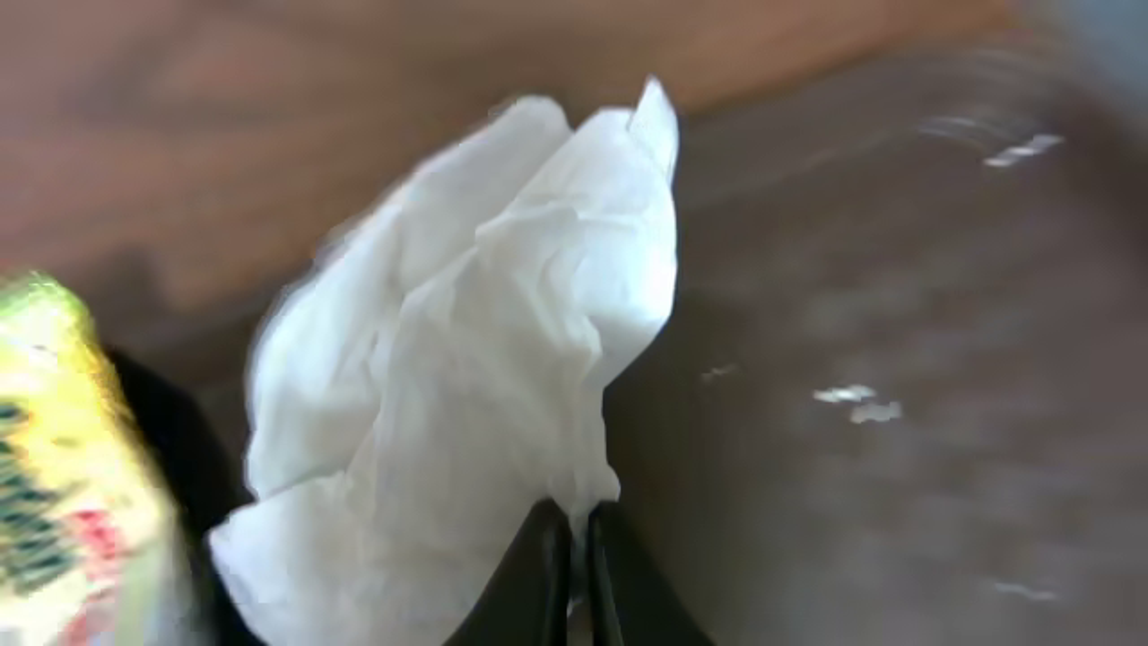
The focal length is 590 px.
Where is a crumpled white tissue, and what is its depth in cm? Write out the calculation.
Pixel: (469, 361)
Edges: (268, 322), (601, 391)
Size in pixels = √((601 - 268)² + (391 - 322)²) = 340 px
Physical size ≈ 7.3 cm
Distance = focal length · physical size / size in pixels = 590 · 7.3 / 340 = 12.7 cm
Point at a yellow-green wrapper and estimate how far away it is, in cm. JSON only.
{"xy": [63, 469], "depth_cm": 11.6}
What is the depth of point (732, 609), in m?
0.122
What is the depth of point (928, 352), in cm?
13.5
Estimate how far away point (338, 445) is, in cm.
12.6
